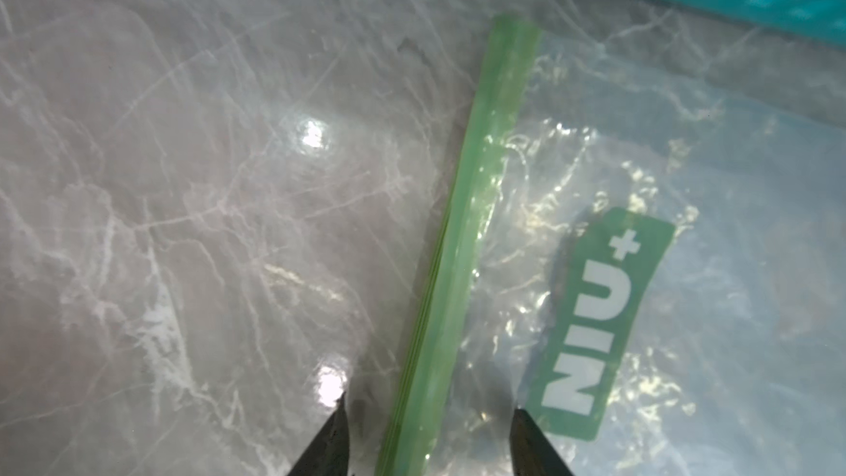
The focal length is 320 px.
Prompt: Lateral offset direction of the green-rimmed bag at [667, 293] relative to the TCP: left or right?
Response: From what I can see, right.

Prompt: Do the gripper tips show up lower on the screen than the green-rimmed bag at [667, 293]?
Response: Yes.

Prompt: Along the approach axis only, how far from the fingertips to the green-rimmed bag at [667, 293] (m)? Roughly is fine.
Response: Roughly 0.02 m.

